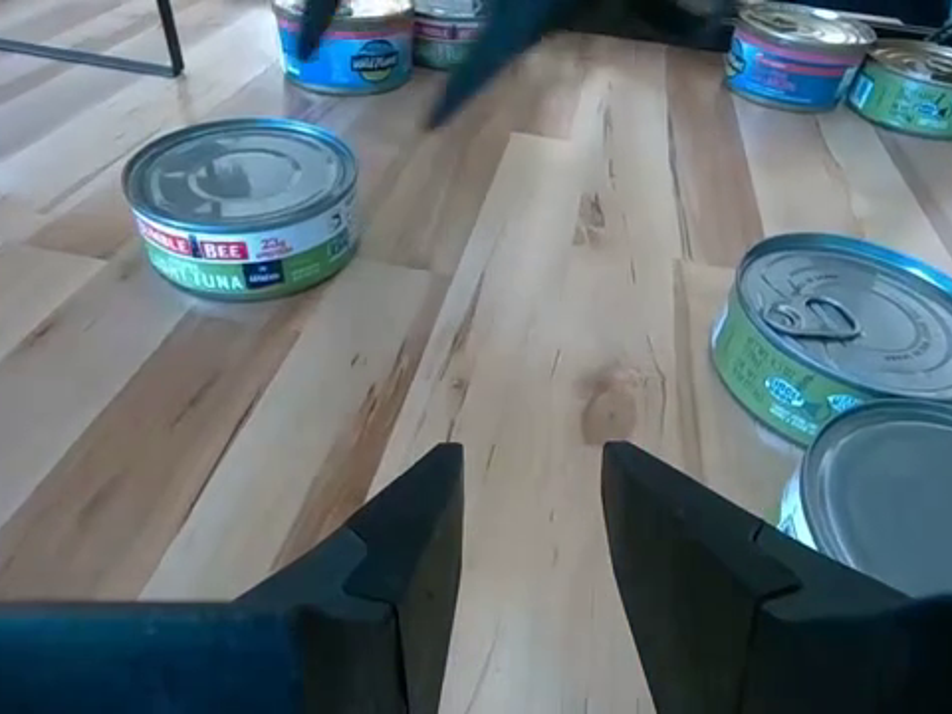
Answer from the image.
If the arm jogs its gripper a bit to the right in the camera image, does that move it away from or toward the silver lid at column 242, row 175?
away from
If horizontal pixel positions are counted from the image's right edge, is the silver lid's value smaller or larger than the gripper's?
larger
